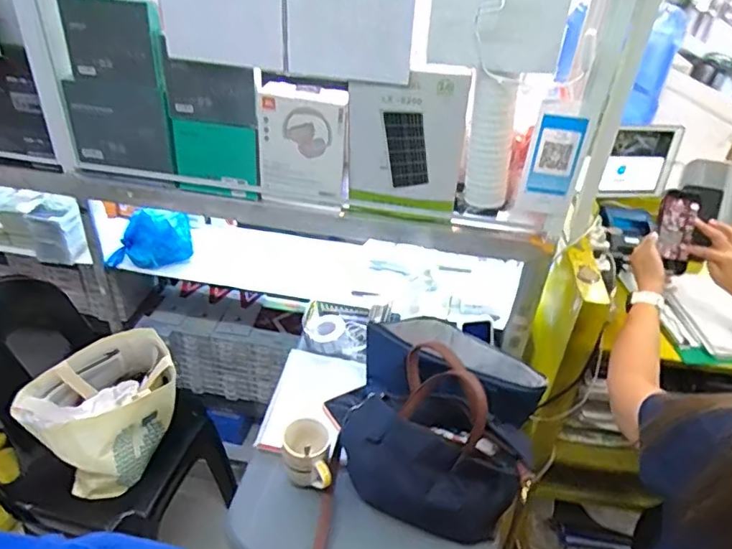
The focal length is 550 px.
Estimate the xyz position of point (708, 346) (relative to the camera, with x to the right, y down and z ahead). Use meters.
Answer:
(0.628, 0.132, 1.008)

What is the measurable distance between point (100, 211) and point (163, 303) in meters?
0.294

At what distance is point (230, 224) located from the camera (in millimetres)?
1413

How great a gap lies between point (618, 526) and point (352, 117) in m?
1.217

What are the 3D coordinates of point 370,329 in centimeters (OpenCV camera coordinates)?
(0.8, 9.9, 99.8)

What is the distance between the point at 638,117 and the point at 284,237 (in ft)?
3.033

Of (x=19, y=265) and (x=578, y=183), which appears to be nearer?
(x=578, y=183)

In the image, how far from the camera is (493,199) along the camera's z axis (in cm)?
108.3

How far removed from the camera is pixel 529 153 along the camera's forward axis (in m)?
0.986

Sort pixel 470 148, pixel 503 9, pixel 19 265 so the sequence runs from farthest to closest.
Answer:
pixel 19 265, pixel 470 148, pixel 503 9

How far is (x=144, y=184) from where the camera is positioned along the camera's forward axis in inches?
43.50

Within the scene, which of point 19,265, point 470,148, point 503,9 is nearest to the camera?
point 503,9

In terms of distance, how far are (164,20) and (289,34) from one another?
8.67 inches

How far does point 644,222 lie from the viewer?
1.310 m

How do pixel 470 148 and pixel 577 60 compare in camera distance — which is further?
pixel 470 148

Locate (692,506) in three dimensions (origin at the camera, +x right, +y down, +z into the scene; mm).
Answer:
(404, 287, 679)

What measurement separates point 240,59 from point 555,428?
98.7cm

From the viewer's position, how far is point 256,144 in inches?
42.60

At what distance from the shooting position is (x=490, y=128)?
99.4 centimetres

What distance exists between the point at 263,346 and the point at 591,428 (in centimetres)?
82.0

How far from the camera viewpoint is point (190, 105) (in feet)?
3.454

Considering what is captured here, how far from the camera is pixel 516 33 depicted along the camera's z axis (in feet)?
2.874

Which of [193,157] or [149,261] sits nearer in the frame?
[193,157]
